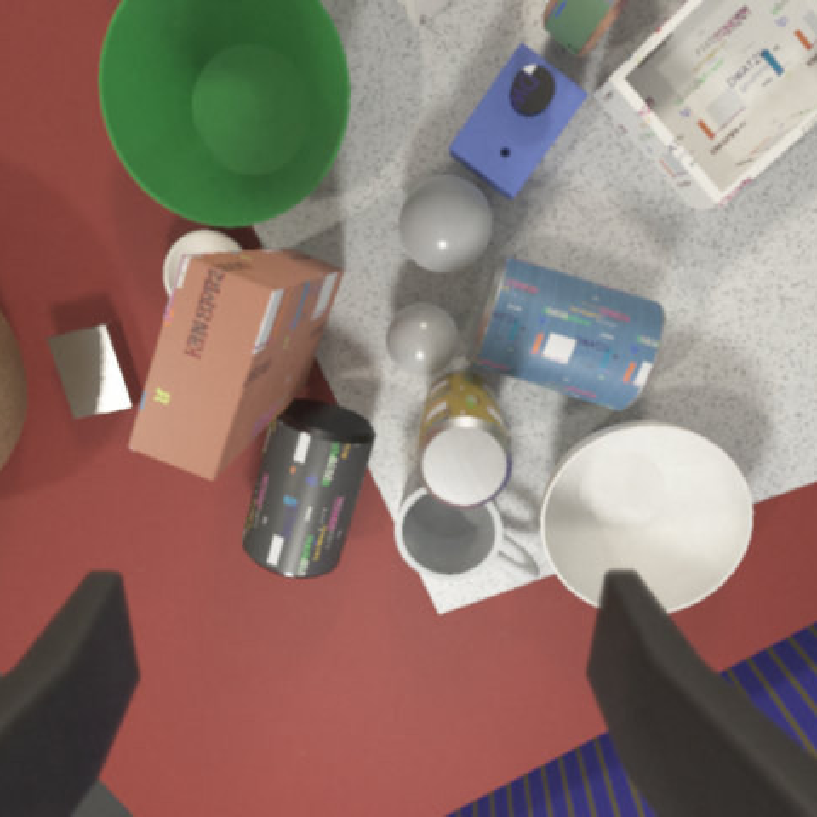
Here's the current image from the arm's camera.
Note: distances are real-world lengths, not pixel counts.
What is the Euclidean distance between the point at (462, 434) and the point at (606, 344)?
Around 11.2 centimetres

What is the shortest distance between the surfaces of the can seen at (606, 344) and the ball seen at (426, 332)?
Around 0.6 centimetres

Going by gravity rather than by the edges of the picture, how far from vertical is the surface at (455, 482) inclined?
Around 90°

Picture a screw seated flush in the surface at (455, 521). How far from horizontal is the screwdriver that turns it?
Around 90°

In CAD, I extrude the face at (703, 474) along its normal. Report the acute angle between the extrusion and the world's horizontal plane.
Around 37°

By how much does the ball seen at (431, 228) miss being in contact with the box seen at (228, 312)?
Around 4.6 centimetres

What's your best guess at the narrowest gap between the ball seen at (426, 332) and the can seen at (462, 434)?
Around 0.8 centimetres

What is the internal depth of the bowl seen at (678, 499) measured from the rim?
Around 5.9 centimetres

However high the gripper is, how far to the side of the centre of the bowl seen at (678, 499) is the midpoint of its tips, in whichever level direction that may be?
Around 19.1 centimetres

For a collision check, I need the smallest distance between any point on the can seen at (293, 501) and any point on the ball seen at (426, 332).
Around 4.5 centimetres

